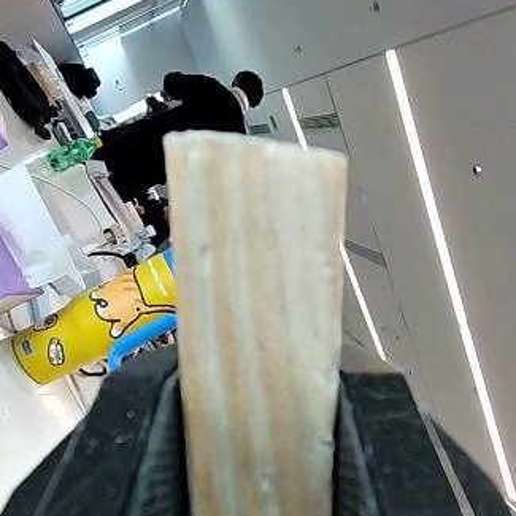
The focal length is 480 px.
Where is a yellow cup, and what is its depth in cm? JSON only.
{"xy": [77, 337], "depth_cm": 52.8}
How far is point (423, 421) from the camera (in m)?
0.07
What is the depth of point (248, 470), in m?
0.07
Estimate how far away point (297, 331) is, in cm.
7.0
